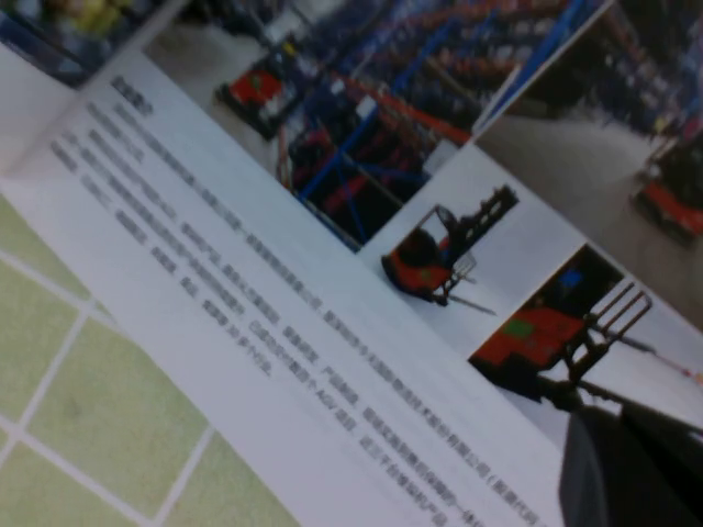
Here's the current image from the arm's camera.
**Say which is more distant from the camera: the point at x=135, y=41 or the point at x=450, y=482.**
the point at x=135, y=41

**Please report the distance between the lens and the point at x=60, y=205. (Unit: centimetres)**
roughly 18.8 cm

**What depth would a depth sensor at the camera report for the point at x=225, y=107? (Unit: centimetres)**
roughly 18.3 cm

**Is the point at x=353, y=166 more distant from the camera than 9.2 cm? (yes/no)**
yes

